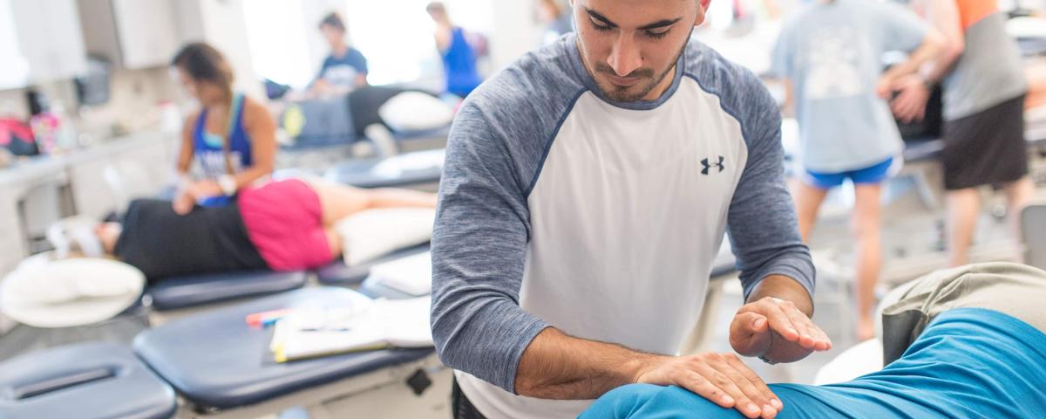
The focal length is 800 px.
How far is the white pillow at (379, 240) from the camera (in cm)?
261.1
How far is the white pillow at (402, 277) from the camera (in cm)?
194.8
